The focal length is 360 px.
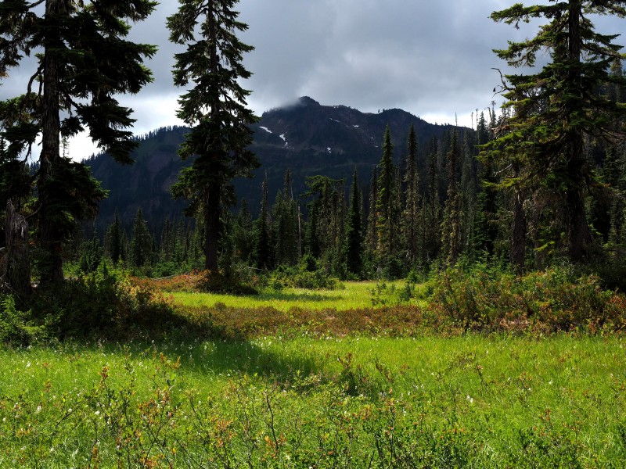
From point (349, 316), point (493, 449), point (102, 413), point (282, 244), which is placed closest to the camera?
point (493, 449)

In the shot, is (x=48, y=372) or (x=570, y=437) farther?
(x=48, y=372)

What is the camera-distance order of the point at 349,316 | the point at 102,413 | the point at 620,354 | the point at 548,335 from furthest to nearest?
1. the point at 349,316
2. the point at 548,335
3. the point at 620,354
4. the point at 102,413

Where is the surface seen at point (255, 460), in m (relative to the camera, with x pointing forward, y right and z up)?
(3.41, -0.55, -2.15)

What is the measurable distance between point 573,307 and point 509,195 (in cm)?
1203

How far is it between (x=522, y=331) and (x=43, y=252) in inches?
548

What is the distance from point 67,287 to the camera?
11.4 meters

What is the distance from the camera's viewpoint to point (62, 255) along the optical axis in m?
11.6

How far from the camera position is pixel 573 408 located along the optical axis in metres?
4.56

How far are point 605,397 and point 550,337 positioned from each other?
4.49 metres

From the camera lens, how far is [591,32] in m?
15.0

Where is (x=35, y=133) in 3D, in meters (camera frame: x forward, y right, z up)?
(12.35, -9.54, 3.48)

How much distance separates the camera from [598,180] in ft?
48.9

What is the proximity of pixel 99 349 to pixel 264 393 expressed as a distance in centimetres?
577

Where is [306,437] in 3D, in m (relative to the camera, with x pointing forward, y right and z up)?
(3.71, -0.07, -2.10)

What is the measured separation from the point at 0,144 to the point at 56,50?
436cm

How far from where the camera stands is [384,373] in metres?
5.96

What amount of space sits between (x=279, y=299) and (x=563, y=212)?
13.1 m

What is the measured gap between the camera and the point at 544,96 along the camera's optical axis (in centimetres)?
1496

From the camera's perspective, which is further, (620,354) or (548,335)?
(548,335)

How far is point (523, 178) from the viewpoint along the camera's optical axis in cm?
1547

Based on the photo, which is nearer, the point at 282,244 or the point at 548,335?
the point at 548,335

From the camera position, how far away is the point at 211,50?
74.0ft
